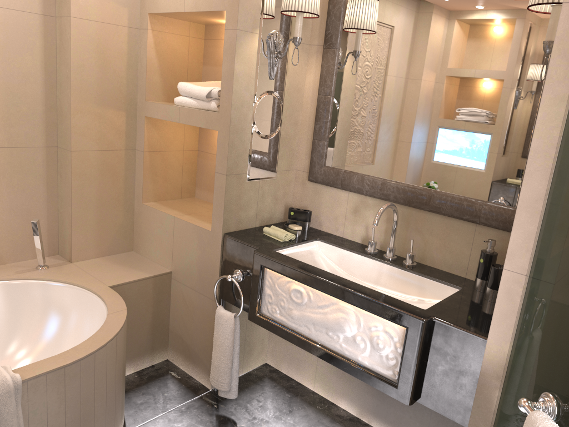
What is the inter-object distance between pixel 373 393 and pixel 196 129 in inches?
69.6

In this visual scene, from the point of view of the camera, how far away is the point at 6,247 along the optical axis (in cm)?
251

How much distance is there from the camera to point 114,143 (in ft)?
8.71

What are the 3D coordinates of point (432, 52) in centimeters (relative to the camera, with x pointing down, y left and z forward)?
(-67, -62, 205)

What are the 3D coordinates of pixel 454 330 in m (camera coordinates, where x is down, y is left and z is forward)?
(0.39, -0.56, 1.62)

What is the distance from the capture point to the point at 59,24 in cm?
241

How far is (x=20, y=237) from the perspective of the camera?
2550mm

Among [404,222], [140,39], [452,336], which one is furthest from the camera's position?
[140,39]

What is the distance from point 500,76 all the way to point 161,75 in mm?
1710

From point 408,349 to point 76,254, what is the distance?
1.83 metres

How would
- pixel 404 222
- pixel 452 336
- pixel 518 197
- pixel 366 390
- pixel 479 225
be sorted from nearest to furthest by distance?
pixel 452 336, pixel 518 197, pixel 479 225, pixel 404 222, pixel 366 390

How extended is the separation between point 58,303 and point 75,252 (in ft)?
1.08

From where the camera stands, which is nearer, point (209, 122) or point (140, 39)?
point (209, 122)

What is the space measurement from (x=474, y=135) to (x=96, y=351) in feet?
5.55

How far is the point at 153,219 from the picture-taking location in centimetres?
273

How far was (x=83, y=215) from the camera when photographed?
2621 millimetres

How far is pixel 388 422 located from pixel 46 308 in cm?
174

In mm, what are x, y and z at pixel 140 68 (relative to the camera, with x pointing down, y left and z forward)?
(-776, 773, 2643)

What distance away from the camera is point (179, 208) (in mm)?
2768

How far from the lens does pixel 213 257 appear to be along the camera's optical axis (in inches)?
95.2

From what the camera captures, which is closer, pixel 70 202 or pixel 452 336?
pixel 452 336

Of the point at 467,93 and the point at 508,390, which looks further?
the point at 508,390

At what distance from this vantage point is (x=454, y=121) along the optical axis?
2025mm
